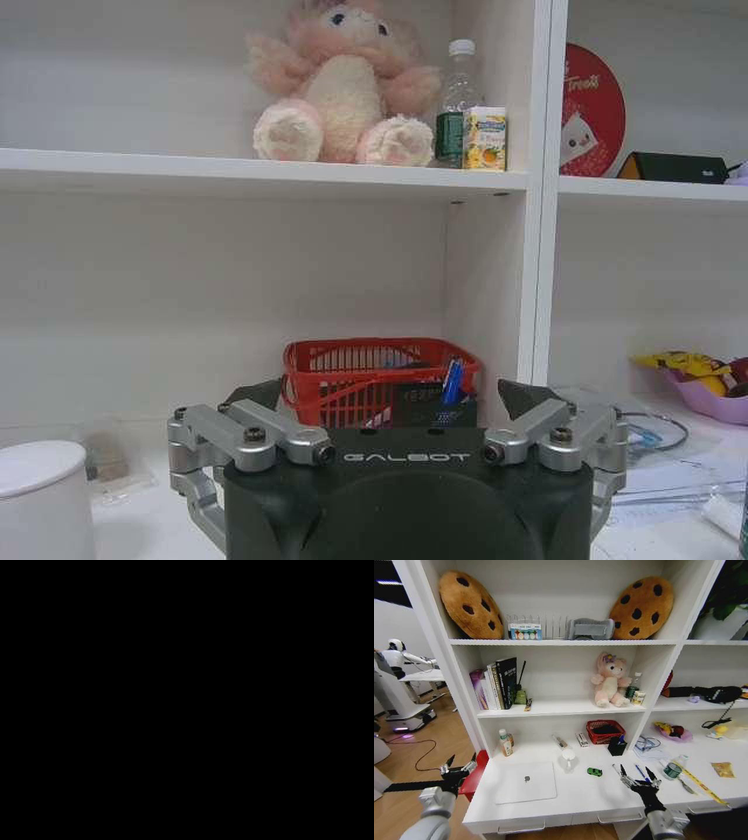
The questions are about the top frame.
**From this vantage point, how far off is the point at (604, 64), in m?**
0.674

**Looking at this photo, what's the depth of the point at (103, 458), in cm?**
52.3

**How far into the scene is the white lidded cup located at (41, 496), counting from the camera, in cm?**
32.6

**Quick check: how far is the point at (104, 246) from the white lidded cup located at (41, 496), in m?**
0.393

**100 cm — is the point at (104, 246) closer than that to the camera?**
yes

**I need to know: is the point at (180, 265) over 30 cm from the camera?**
yes

